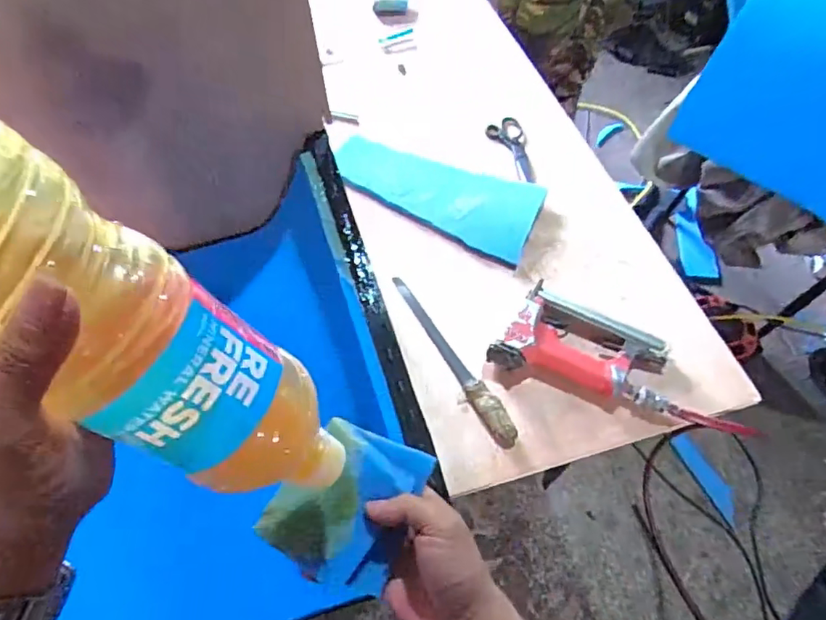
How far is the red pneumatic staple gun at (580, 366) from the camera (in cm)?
70.3
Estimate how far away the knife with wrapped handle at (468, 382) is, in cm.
71.7
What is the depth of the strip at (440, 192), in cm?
86.1
